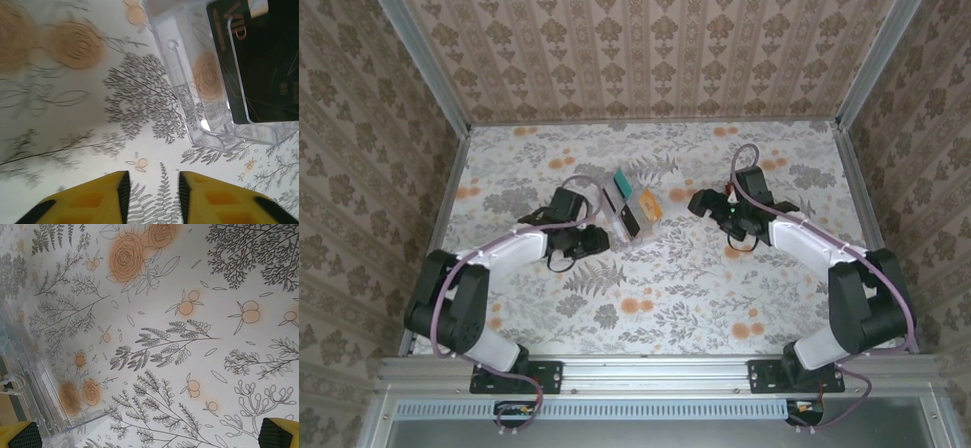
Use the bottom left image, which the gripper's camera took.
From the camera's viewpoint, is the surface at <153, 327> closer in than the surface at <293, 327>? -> No.
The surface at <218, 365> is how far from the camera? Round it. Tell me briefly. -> Depth: 0.17 m.
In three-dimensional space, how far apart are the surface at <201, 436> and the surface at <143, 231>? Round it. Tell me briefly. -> I get 0.17 m.
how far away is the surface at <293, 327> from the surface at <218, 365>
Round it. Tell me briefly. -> I'd say 0.05 m.
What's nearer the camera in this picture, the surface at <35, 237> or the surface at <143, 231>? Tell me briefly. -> The surface at <143, 231>, it seems.
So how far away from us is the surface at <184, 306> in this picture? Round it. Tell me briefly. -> About 0.18 m from the camera.
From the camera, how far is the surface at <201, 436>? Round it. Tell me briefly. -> Looks like 0.18 m.
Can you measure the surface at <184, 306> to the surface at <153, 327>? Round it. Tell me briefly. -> Roughly 0.03 m.
